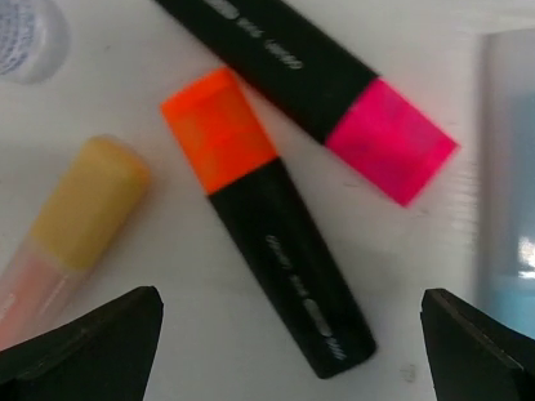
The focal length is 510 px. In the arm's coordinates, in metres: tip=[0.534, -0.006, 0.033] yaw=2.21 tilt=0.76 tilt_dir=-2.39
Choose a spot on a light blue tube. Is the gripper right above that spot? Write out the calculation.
Light blue tube: pixel (529, 101)
Going straight down, the gripper lands at: (295, 289)
Offset right in the picture ≈ 0.070 m
Offset up in the picture ≈ 0.058 m
Picture right, in the arm's axes = (cos(yaw), sin(yaw)) = (cos(2.21), sin(2.21)) = (-0.597, 0.803)
Picture up, in the arm's axes = (-sin(yaw), cos(yaw)) = (-0.803, -0.597)
Move = offset right × picture right + offset up × picture up = 0.070 × (-0.597, 0.803) + 0.058 × (-0.803, -0.597) = (-0.088, 0.022) m
New position = tip + move = (0.534, -0.006) + (-0.088, 0.022) = (0.446, 0.016) m
Distance to move = √((-0.088)² + 0.022²) = 0.091 m
Lined up (within 0.02 m)? 0.091 ≥ 0.02, so no
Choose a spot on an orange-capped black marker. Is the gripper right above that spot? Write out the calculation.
Orange-capped black marker: pixel (243, 174)
Going straight down, the gripper lands at: (295, 289)
Offset right in the picture ≈ -0.015 m
Offset up in the picture ≈ 0.036 m
Picture right, in the arm's axes = (cos(yaw), sin(yaw)) = (cos(2.21), sin(2.21)) = (-0.597, 0.803)
Picture up, in the arm's axes = (-sin(yaw), cos(yaw)) = (-0.803, -0.597)
Move = offset right × picture right + offset up × picture up = -0.015 × (-0.597, 0.803) + 0.036 × (-0.803, -0.597) = (-0.020, -0.034) m
New position = tip + move = (0.534, -0.006) + (-0.020, -0.034) = (0.514, -0.040) m
Distance to move = √((-0.020)² + (-0.034)²) = 0.039 m
Lined up (within 0.02 m)? 0.039 ≥ 0.02, so no
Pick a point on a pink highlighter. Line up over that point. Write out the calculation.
Pink highlighter: pixel (308, 75)
Going straight down, the gripper lands at: (295, 289)
Offset right in the picture ≈ 0.006 m
Offset up in the picture ≈ 0.064 m
Picture right, in the arm's axes = (cos(yaw), sin(yaw)) = (cos(2.21), sin(2.21)) = (-0.597, 0.803)
Picture up, in the arm's axes = (-sin(yaw), cos(yaw)) = (-0.803, -0.597)
Move = offset right × picture right + offset up × picture up = 0.006 × (-0.597, 0.803) + 0.064 × (-0.803, -0.597) = (-0.055, -0.033) m
New position = tip + move = (0.534, -0.006) + (-0.055, -0.033) = (0.479, -0.039) m
Distance to move = √((-0.055)² + (-0.033)²) = 0.064 m
Already lined up (within 0.02 m)? 0.064 ≥ 0.02, so no
